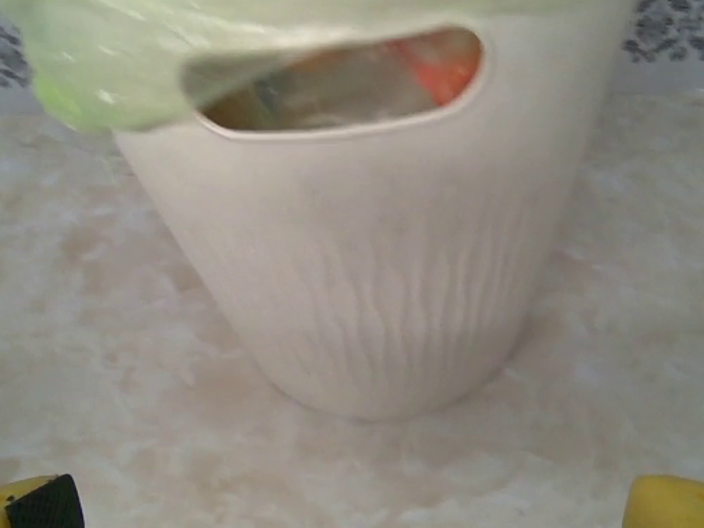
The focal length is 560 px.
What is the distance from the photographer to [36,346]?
440 millimetres

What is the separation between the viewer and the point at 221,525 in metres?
0.333

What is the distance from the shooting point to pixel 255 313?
0.284 metres

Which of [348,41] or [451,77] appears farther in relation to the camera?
[451,77]

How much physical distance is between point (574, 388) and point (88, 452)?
13.19 inches

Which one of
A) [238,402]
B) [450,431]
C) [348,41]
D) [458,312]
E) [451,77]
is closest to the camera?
[348,41]

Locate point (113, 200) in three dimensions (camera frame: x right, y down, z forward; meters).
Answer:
(-0.234, -0.062, 0.548)

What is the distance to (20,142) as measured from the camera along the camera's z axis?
63.4cm

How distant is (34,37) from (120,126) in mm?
36

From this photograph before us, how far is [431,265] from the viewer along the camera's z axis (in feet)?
0.774

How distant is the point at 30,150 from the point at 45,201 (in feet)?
0.336

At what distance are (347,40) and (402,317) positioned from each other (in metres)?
0.145

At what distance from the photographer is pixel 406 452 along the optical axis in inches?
13.84

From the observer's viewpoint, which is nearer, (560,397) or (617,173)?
(560,397)

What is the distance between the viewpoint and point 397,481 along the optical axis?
0.340 meters

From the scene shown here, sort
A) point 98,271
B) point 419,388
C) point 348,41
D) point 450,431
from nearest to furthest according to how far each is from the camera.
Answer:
1. point 348,41
2. point 419,388
3. point 450,431
4. point 98,271

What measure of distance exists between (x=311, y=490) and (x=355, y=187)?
22.6cm

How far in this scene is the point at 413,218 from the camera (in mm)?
210

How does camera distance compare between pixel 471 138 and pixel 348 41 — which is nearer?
pixel 348 41

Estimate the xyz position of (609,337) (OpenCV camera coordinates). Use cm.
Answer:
(18.2, 5.2, 39.0)

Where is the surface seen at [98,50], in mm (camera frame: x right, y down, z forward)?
(-75, -63, 167)

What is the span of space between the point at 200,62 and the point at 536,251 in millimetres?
183

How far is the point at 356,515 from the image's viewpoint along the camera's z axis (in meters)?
0.329
